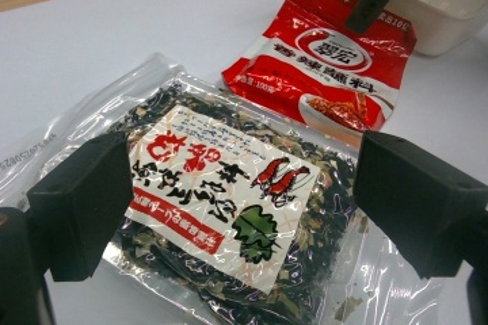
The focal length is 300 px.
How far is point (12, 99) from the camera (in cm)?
23.8
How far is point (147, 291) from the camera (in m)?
0.15
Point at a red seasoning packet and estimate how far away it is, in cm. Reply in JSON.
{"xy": [317, 71], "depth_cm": 29.3}
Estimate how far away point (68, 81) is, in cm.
25.8
